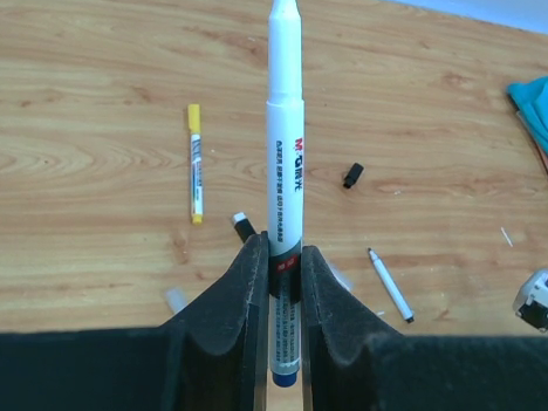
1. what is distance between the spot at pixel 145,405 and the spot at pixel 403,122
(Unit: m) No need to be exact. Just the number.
0.61
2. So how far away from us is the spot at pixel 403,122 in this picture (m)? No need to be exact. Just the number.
0.60
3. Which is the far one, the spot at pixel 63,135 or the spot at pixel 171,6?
spot at pixel 171,6
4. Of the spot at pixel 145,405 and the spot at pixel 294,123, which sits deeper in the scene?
spot at pixel 294,123
